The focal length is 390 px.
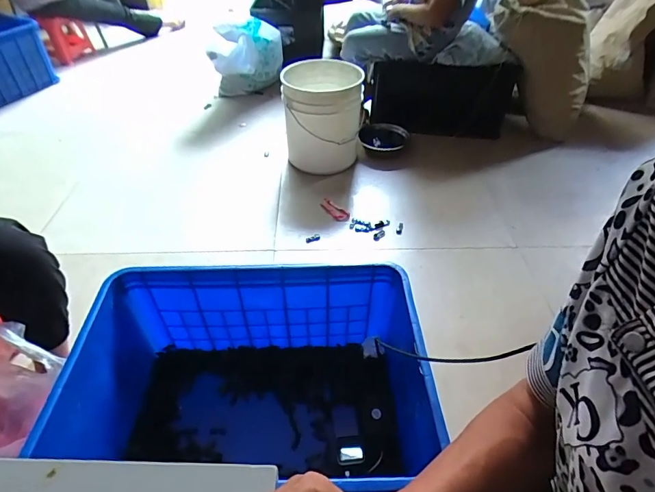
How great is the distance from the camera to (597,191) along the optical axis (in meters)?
1.405

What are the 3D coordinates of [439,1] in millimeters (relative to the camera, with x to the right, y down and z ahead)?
(358, -783, 1256)

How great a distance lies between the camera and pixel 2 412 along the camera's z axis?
2.148 feet

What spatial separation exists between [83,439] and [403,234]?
102.6 centimetres

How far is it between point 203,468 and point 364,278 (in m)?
0.557

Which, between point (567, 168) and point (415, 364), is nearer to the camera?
point (415, 364)

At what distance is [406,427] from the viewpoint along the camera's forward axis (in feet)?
2.533

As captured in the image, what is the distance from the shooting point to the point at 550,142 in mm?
1800

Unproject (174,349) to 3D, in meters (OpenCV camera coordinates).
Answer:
(-0.382, 0.258, 0.980)

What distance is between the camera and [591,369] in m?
0.249

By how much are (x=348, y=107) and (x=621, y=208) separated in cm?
122.5

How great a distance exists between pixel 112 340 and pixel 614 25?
7.351ft

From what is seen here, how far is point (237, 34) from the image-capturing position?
1.968 meters

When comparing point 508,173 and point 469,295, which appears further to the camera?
point 508,173

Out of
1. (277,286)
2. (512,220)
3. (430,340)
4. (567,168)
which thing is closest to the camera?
(277,286)

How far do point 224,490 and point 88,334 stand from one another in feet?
1.838

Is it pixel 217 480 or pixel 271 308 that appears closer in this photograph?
pixel 217 480

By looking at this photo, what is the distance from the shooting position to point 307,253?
1.307 metres

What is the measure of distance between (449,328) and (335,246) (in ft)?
1.497

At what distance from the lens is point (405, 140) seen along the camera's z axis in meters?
1.673

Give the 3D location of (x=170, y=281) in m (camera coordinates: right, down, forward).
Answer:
(-0.329, 0.075, 0.818)

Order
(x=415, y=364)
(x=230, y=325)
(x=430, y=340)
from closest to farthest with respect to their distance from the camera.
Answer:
(x=415, y=364) < (x=230, y=325) < (x=430, y=340)

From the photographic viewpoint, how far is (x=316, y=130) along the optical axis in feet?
4.951
